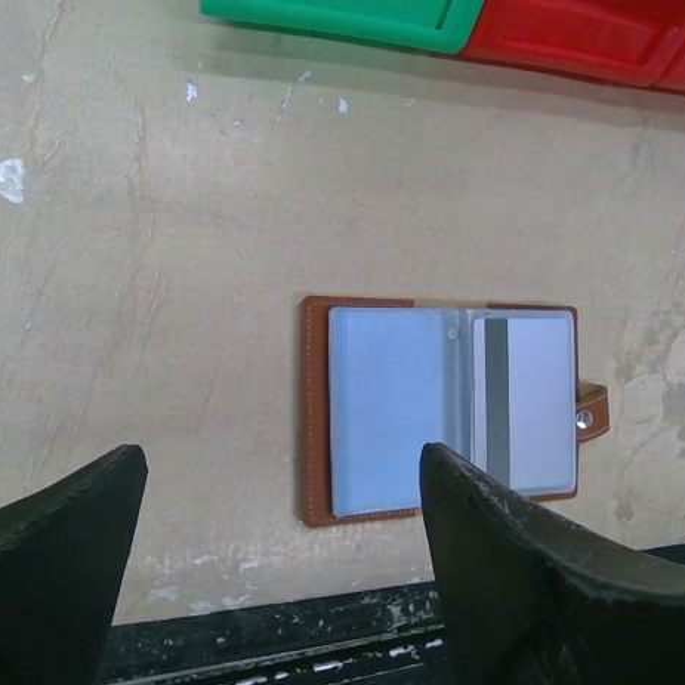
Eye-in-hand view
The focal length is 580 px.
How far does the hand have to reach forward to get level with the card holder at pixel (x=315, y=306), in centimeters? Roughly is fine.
11 centimeters
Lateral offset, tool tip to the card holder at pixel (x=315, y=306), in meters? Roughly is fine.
Right: 0.01 meters
